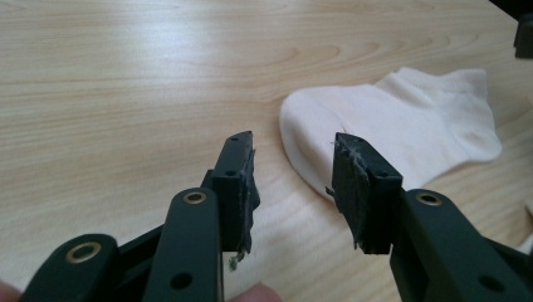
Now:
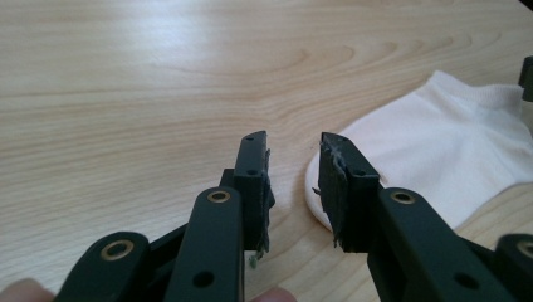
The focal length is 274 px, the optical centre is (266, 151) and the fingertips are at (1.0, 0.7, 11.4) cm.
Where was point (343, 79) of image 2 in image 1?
[330, 72]
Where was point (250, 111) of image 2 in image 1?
[249, 96]
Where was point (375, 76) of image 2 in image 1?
[358, 69]
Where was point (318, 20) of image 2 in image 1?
[308, 24]
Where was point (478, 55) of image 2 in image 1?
[455, 54]
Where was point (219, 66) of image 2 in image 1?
[221, 60]
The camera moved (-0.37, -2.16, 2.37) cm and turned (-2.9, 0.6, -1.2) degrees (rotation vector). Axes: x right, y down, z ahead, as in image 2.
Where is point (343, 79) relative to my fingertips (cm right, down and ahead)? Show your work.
Same point in image 1: (330, 72)
Lens distortion: small
Without the rotation = (330, 72) rotated by (2.9, -0.6, 1.2) degrees = (330, 58)
Disparity in y = 58 - 79 = -21 px
Pixels from centre = 58 - 151 = -93 px
Depth = (focal length * move down - pixels from centre * move ahead) / disparity = (274 * (-2.16) - (-93) * 2.37) / (-21) = (-591.84 - (-220.41)) / (-21) = -371.43 / (-21) = 17.7 cm
Right of the camera = (x - centre x) * depth / focal length = (343 - 266) * 17.7 / 274 = 5.0 cm
Down from the camera = (y - centre y) * depth / focal length = (79 - 151) * 17.7 / 274 = -4.7 cm
Offset = (right, down, depth) - fingertips = (5.0, -4.7, 17.7) - (1.0, 0.7, 11.4) = (4.0, -5.4, 6.3) cm
Between the fingers? no
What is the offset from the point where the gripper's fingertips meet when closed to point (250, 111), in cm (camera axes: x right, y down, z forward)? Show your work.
Same point in image 1: (249, 96)
Lens distortion: small
Without the rotation = (249, 96) rotated by (2.9, -0.6, 1.2) degrees = (247, 81)
Disparity in y = 81 - 111 = -30 px
Pixels from centre = 81 - 151 = -70 px
Depth = (focal length * move down - pixels from centre * move ahead) / disparity = (274 * (-2.16) - (-70) * 2.37) / (-30) = (-591.84 - (-165.9)) / (-30) = -425.94 / (-30) = 14.2 cm
Right of the camera = (x - centre x) * depth / focal length = (250 - 266) * 14.2 / 274 = -0.8 cm
Down from the camera = (y - centre y) * depth / focal length = (111 - 151) * 14.2 / 274 = -2.1 cm
Offset = (right, down, depth) - fingertips = (-0.8, -2.1, 14.2) - (1.0, 0.7, 11.4) = (-1.8, -2.8, 2.8) cm
Between the fingers? no
